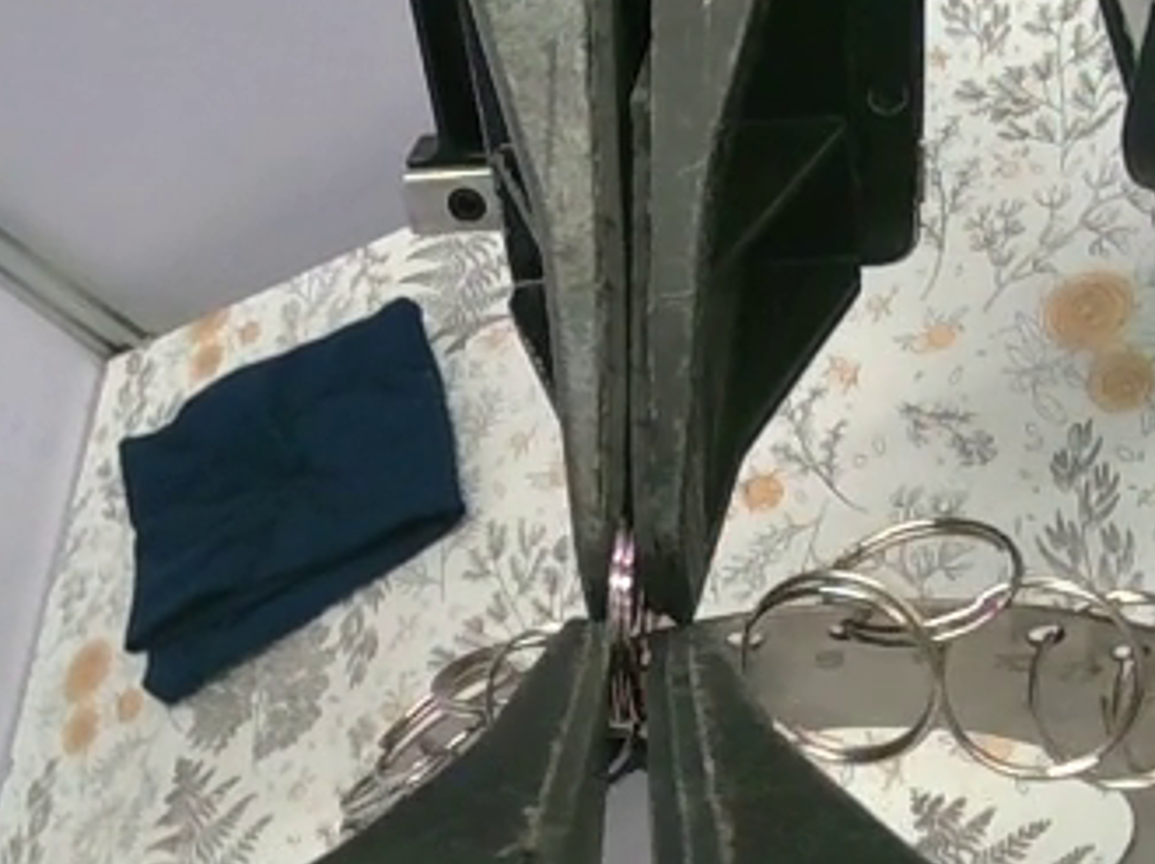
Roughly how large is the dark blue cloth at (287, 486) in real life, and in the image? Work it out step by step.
Real size: about 21.0 cm
Edge pixels: (136, 578), (442, 393)
Size in pixels = sqrt((442 - 136)^2 + (578 - 393)^2) = 358 px
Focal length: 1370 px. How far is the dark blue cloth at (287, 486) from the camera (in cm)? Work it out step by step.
Depth = focal length * real size / size in pixels = 1370 * 21.0 / 358 = 80.4 cm
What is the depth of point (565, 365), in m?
0.143
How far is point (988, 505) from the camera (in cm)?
56.3
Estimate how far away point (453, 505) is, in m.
0.703
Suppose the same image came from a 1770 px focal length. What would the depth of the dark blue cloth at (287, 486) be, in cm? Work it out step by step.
Depth = focal length * real size / size in pixels = 1770 * 21.0 / 358 = 103.8 cm
